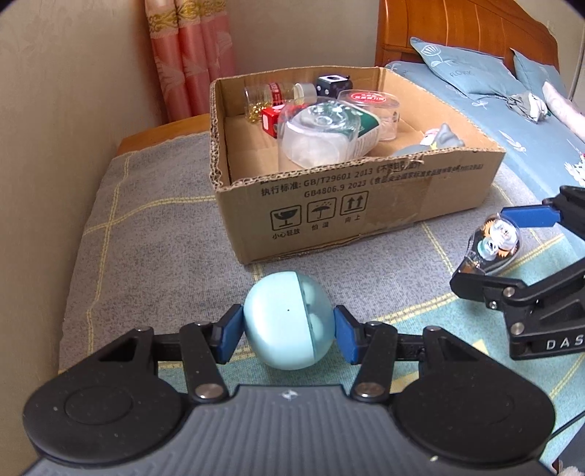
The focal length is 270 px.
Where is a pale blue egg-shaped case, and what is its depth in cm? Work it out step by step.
Location: (289, 320)
Edge pixels: (286, 271), (293, 370)
Span in pixels = sqrt((293 - 286)^2 + (370 - 271)^2) = 99 px
Physical span ≈ 5.3 cm
Distance from the camera = focal length * physical span / span in pixels = 270 * 5.3 / 99 = 14.5 cm
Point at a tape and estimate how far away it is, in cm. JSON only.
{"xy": [494, 245], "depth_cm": 15.9}
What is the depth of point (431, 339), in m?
0.085
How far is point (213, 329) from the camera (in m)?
0.108
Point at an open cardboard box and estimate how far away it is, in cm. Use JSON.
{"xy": [347, 205], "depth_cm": 18.1}
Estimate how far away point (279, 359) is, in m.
0.128
